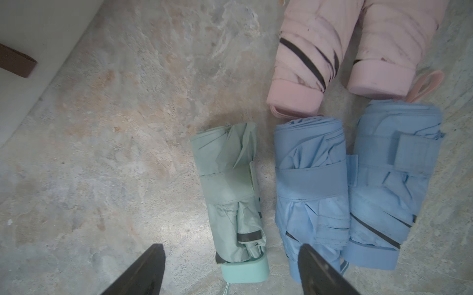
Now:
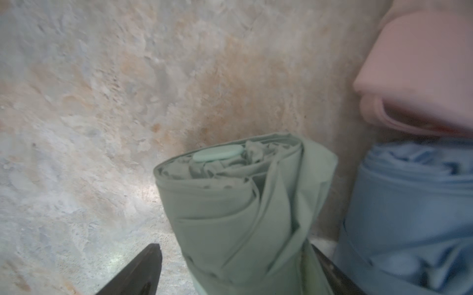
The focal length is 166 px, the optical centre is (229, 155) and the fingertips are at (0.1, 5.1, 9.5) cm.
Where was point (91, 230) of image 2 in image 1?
[149, 183]
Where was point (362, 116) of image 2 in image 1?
[273, 114]
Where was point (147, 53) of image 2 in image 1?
[187, 97]
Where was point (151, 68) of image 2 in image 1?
[188, 102]
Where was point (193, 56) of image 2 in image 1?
[205, 97]
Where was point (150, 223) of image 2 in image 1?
[182, 176]
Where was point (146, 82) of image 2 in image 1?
[186, 108]
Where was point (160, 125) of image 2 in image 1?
[190, 124]
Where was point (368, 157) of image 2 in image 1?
[275, 128]
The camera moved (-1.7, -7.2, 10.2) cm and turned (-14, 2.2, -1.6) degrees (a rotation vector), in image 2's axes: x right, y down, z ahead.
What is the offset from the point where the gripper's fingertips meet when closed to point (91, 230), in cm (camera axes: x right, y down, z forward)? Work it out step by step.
Same point in image 1: (149, 183)
Lens distortion: small
Without the rotation = (149, 183) rotated by (14, -2.2, 1.6) degrees = (142, 140)
Shift in y = 140 - 230 = -90 px
Pixels from centre = 140 - 155 = -15 px
Depth = (focal length * move down - pixels from centre * move ahead) / shift = (166 * (-7.2) - (-15) * 10.2) / (-90) = (-1195.2 - (-153)) / (-90) = -1042.2 / (-90) = 11.6 cm
Right of the camera ~ -9.7 cm
Down from the camera ~ 5.0 cm
From the fingertips = (right, down, depth) - fingertips = (-9.7, 5.0, 11.6) - (0.1, 5.1, 9.5) = (-9.8, -0.1, 2.1) cm
Would closing now pinch that exact spot? no
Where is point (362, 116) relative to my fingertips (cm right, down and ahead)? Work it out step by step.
Same point in image 1: (273, 114)
Lens distortion: small
Without the rotation = (273, 114) rotated by (14, -2.2, 1.6) degrees = (272, 69)
Shift in x = 272 - 362 = -90 px
Pixels from centre = 272 - 229 = 43 px
Depth = (focal length * move right - pixels from centre * move ahead) / shift = (166 * (-1.7) - 43 * 10.2) / (-90) = (-282.2 - 438.6) / (-90) = -720.8 / (-90) = 8.0 cm
Right of the camera = (x - centre x) * depth / focal length = (362 - 229) * 8.0 / 166 = 6.4 cm
Down from the camera = (y - centre y) * depth / focal length = (116 - 155) * 8.0 / 166 = -1.9 cm
From the fingertips = (right, down, depth) - fingertips = (6.4, -1.9, 8.0) - (0.1, 5.1, 9.5) = (6.3, -7.0, -1.5) cm
Would closing now pinch that exact spot? no
